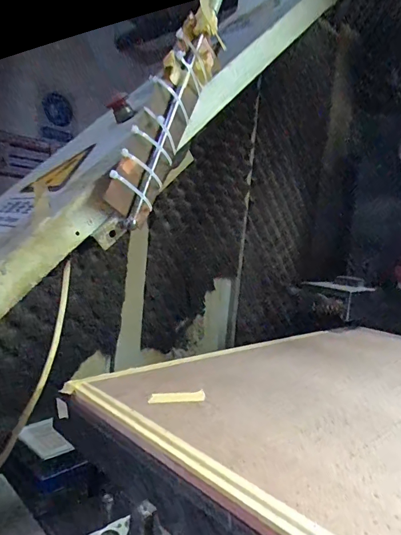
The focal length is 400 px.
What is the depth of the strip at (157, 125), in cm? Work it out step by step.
Opposite edges: (213, 10), (120, 213)
Real size ≈ 26.0 cm
Size in the image = √((213 - 120)² + (213 - 10)²) = 223 px
Depth = focal length × real size / size in the image = 400 × 26.0 / 223 = 46.6 cm
